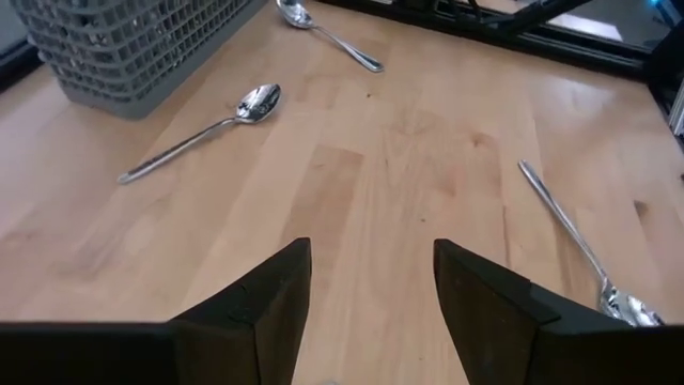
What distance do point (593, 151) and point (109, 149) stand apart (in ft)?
1.681

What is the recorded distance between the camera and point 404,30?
511 millimetres

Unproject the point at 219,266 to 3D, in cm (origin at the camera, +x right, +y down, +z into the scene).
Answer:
(-9.4, 5.3, 25.9)

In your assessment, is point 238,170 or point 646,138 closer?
point 238,170

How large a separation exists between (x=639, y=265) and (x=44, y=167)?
53.0cm

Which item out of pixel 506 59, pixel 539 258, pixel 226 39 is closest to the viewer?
pixel 539 258

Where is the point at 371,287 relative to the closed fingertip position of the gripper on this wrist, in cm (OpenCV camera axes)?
(1.0, 5.1, 15.6)

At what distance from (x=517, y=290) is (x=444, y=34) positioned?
533mm

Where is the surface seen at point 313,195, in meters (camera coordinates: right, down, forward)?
(-0.028, -0.001, 0.310)

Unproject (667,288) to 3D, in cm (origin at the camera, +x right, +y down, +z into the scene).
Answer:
(28.3, 8.1, 30.1)

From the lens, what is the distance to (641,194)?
0.369m

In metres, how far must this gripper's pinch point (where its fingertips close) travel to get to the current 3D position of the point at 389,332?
0.160

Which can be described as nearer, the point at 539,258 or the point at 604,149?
the point at 539,258

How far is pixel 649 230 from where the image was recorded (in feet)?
1.111

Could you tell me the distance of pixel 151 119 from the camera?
338mm

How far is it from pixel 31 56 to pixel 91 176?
17.8cm

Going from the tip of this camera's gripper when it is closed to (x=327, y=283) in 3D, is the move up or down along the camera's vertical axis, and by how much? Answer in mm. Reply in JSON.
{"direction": "down", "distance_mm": 48}

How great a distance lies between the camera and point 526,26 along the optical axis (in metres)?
0.498

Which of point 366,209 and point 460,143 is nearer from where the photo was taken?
point 366,209

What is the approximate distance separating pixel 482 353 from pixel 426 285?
199 millimetres

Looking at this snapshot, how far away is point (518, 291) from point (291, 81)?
377mm

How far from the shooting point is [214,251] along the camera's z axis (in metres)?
0.265

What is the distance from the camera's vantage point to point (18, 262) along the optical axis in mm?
240

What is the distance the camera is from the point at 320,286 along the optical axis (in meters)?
0.261

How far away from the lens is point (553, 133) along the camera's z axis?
0.412 meters

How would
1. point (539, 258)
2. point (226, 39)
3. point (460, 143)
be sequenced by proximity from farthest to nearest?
point (226, 39) → point (460, 143) → point (539, 258)

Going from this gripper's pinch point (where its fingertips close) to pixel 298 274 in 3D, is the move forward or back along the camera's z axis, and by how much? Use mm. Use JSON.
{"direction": "back", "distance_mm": 25}
